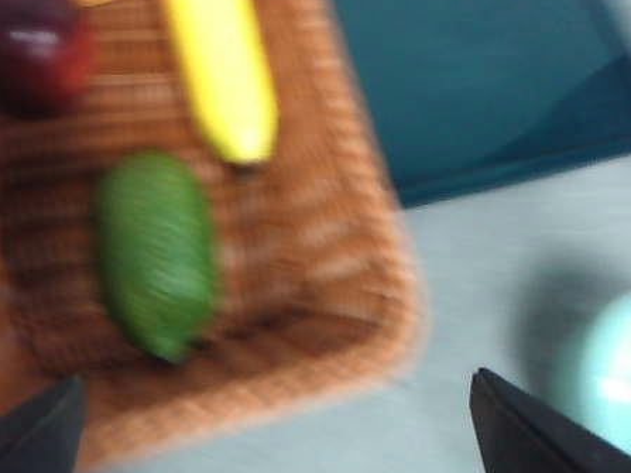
The banana at (x=213, y=31) vs the avocado at (x=153, y=253): how much deeper into the scene is the first? Answer: 4.6 cm.
The surface at (x=297, y=268) is how far from the camera? Answer: 31.7 cm.
Is it the surface at (x=489, y=288) or the surface at (x=374, y=290) that's closer to the camera? Answer: The surface at (x=374, y=290).
Looking at this photo, what's the depth of the surface at (x=387, y=421)? Answer: 31.9 cm.
distance from camera to the surface at (x=4, y=267)? Answer: 27.8 cm.
